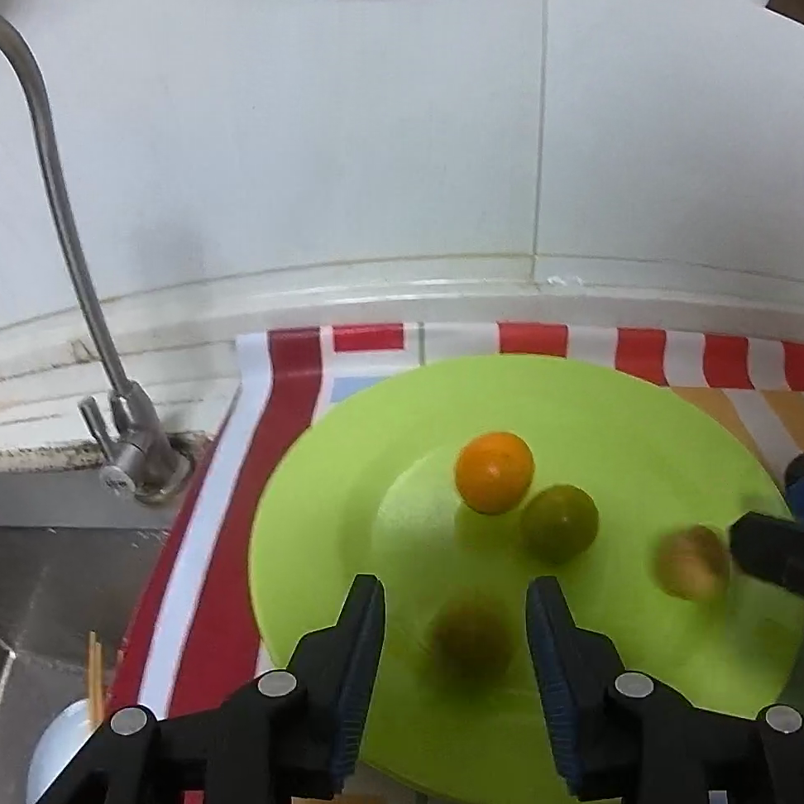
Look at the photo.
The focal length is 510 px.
width (the orange fruit seen at x=494, y=471): 3.1 cm
est. distance the orange fruit seen at x=494, y=471 to the blurred brown fruit seen at x=692, y=562: 8.2 cm
the lime-green plate seen at x=626, y=413 observed depth: 24.0 cm
point-to-point distance the blurred olive fruit seen at x=469, y=636–the lime-green plate seen at x=626, y=413: 14.3 cm
